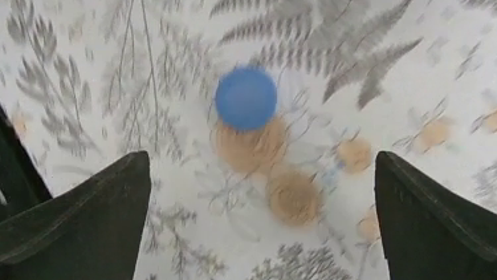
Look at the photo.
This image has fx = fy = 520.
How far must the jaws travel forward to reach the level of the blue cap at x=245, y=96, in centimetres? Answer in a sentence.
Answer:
For the fingertips to be even with the blue cap at x=245, y=96, the arm must advance 10.5 centimetres.
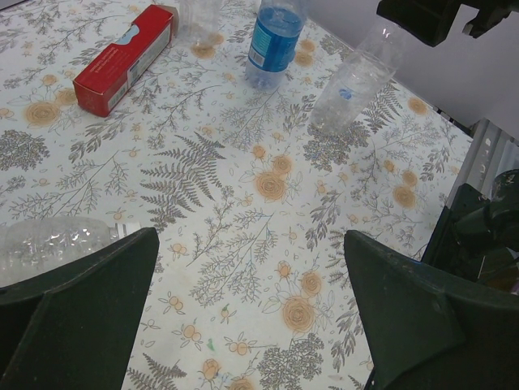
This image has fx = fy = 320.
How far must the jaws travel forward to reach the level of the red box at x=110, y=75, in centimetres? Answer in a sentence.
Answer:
For the fingertips to be even with the red box at x=110, y=75, the arm must advance 29.4 centimetres.
